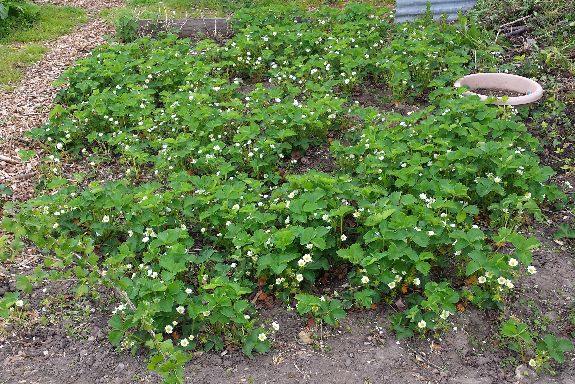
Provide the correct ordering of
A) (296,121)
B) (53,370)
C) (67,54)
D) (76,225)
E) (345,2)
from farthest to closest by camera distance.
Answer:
(345,2) → (67,54) → (296,121) → (76,225) → (53,370)

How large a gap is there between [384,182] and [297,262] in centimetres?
105

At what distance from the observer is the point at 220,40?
6.79 meters

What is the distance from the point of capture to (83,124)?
15.2 ft

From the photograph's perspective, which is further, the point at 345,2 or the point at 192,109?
the point at 345,2

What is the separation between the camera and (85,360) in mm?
2422

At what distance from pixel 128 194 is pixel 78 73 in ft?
9.29

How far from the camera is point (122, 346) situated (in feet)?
8.06

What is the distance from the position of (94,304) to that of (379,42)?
16.2 feet

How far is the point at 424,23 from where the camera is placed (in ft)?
20.0

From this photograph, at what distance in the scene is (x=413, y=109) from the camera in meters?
4.77

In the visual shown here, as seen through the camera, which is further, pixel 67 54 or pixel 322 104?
pixel 67 54

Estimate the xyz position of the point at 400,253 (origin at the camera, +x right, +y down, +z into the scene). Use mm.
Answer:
(667, 364, 2475)

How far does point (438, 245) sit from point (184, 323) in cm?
170

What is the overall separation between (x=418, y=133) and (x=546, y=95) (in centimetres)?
181

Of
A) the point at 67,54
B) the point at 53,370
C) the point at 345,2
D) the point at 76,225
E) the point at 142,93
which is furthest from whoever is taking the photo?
the point at 345,2

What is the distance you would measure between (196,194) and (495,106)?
3050 mm

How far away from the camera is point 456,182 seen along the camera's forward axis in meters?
3.26

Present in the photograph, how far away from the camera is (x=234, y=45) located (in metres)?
5.87

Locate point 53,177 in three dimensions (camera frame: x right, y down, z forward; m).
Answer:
(-2.12, -0.13, 3.80)

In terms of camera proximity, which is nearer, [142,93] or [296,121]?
[296,121]

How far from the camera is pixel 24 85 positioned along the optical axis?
217 inches

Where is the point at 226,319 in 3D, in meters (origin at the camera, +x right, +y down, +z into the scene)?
(-0.34, 0.72, 2.37)
